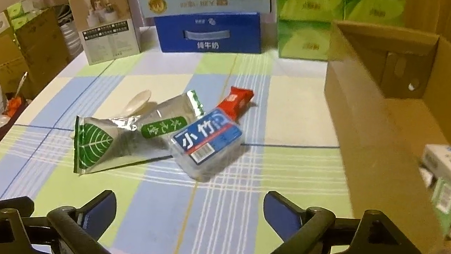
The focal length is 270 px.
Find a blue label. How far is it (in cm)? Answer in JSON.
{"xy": [207, 136], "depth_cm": 31.5}
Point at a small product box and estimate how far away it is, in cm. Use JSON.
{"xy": [99, 5], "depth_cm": 51.0}
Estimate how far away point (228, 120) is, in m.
0.332
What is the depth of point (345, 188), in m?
0.263
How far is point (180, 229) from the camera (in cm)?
26.4
